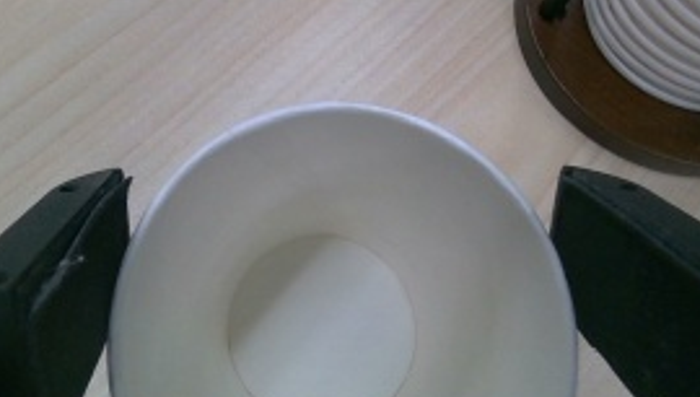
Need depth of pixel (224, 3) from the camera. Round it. about 0.19 m
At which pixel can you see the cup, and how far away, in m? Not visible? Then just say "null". (333, 291), 0.16 m
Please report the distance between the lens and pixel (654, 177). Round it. about 0.19 m
